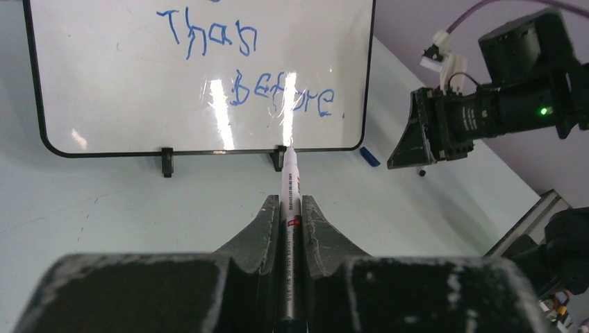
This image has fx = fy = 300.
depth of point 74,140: 0.336 meters
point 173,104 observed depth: 0.371 meters
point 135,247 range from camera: 0.323 meters
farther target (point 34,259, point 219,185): point 219,185
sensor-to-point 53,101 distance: 0.322 meters
